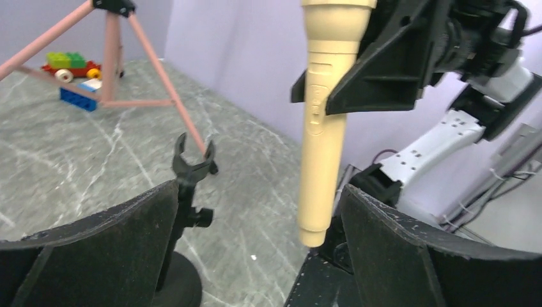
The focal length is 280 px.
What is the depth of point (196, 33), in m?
0.853
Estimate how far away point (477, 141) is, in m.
0.493
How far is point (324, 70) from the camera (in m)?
0.191
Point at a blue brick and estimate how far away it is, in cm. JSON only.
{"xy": [82, 102], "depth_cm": 54.7}
